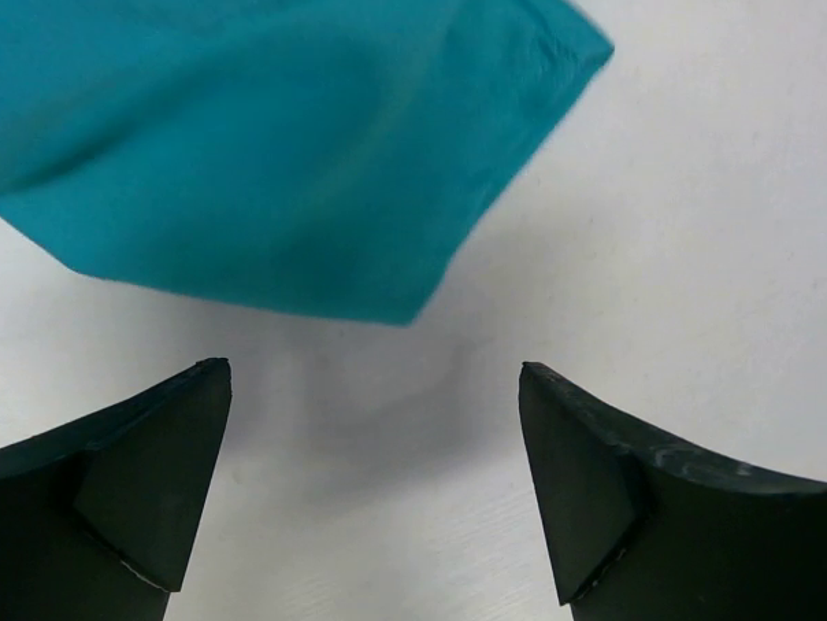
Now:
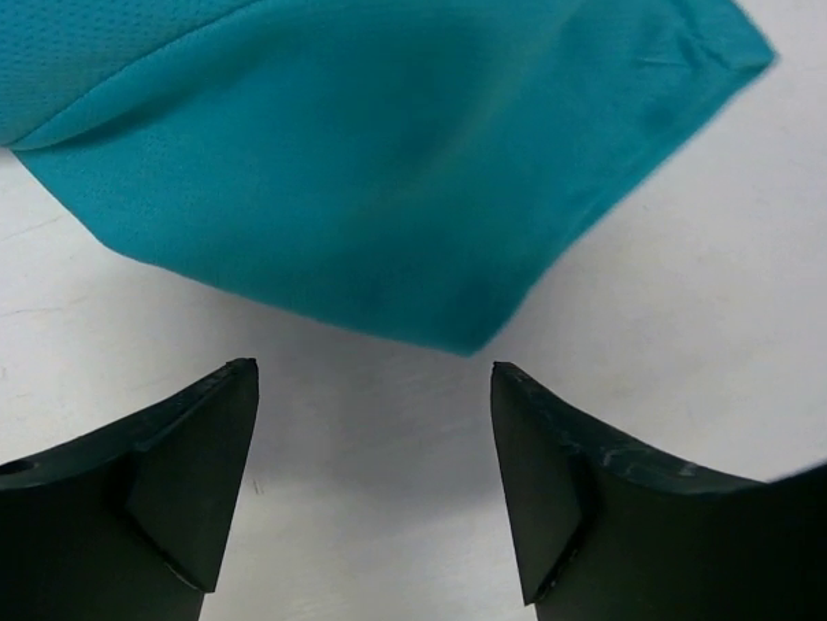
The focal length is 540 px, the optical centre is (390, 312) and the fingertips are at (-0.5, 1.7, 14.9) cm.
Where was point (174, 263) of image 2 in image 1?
[131, 275]
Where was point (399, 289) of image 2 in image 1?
[339, 274]
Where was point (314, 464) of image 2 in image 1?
[279, 440]
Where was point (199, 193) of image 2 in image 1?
[149, 212]
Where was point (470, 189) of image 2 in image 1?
[388, 181]
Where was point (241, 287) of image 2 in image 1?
[197, 290]
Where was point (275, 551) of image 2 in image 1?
[254, 533]
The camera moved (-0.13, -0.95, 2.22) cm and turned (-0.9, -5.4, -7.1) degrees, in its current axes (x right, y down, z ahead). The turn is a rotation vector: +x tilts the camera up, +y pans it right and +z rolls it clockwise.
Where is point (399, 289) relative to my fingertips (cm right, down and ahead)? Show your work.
Match in image 1: (339, 274)
Lens distortion: small
Without the rotation = (339, 274) rotated by (0.9, 5.4, 7.1) degrees = (395, 263)
Shift in y = 263 - 289 = -26 px
Pixels from centre = 263 - 312 = -49 px
Depth = (focal length · move down - pixels from centre · move ahead) / shift = (540 · (-0.95) - (-49) · 2.22) / (-26) = (-513 - (-108.78)) / (-26) = -404.22 / (-26) = 15.5 cm
Right of the camera = (x - centre x) · depth / focal length = (399 - 390) · 15.5 / 540 = 0.3 cm
Down from the camera = (y - centre y) · depth / focal length = (289 - 312) · 15.5 / 540 = -0.7 cm
Offset = (right, down, depth) - fingertips = (0.3, -0.7, 15.5) - (-0.5, 1.7, 14.9) = (0.8, -2.4, 0.6) cm
Between the fingers? no
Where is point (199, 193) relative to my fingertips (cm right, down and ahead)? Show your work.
Match in image 1: (149, 212)
Lens distortion: small
Without the rotation = (149, 212) rotated by (0.9, 5.4, 7.1) degrees = (221, 182)
Shift in x = 221 - 199 = 22 px
Pixels from centre = 221 - 390 = -169 px
Depth = (focal length · move right - pixels from centre · move ahead) / shift = (540 · (-0.13) - (-169) · 2.22) / 22 = (-70.2 - (-375.18)) / 22 = 304.98 / 22 = 13.9 cm
Right of the camera = (x - centre x) · depth / focal length = (199 - 390) · 13.9 / 540 = -4.9 cm
Down from the camera = (y - centre y) · depth / focal length = (193 - 312) · 13.9 / 540 = -3.1 cm
Offset = (right, down, depth) - fingertips = (-4.9, -3.1, 13.9) - (-0.5, 1.7, 14.9) = (-4.4, -4.8, -1.0) cm
Between the fingers? no
